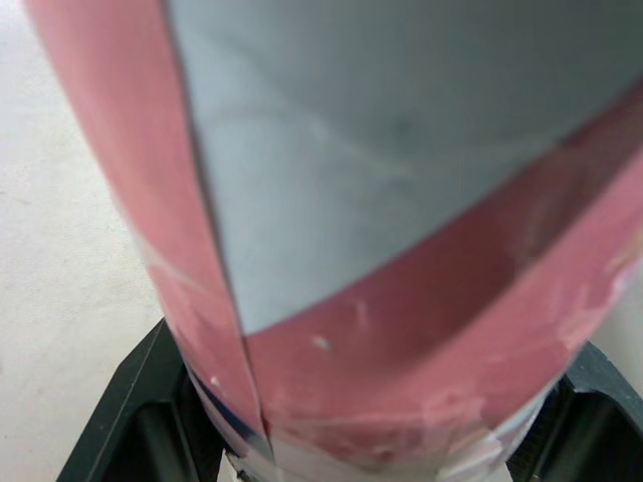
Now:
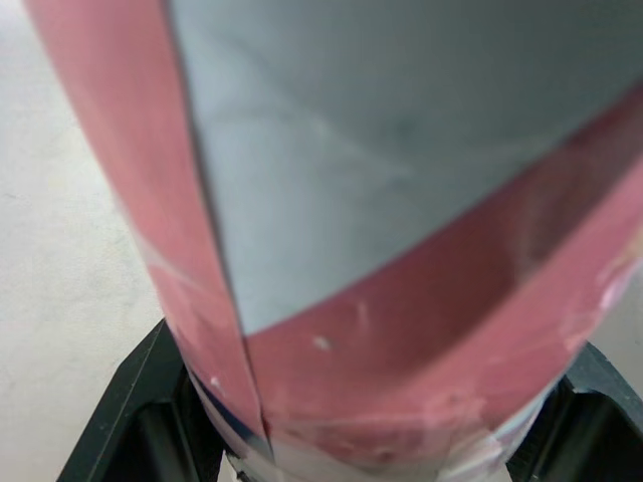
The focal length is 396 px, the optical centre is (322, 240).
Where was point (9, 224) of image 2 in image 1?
[24, 231]
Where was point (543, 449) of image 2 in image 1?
on the gripper
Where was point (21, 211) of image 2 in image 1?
[35, 217]
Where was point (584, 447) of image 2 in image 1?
on the gripper
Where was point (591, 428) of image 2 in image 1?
on the gripper
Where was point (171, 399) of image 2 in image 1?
on the gripper
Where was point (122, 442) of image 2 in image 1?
on the gripper
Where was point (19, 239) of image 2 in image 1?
[35, 246]
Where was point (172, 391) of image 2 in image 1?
on the gripper
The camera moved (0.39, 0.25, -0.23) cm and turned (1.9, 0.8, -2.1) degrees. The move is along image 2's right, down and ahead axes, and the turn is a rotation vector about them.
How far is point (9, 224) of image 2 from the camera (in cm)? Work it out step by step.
Match in image 1: (24, 231)
Lens distortion: small
With the camera's turn undone = (24, 231) rotated by (-1.9, -0.8, 2.1) degrees = (16, 233)
Parallax in y = 233 - 224 = 9 px, too small to triangulate
Depth by eye: about 11.5 cm
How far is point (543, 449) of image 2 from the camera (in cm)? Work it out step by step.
Match in image 1: it moves with the camera, so can't triangulate
Depth by eye: about 6.4 cm
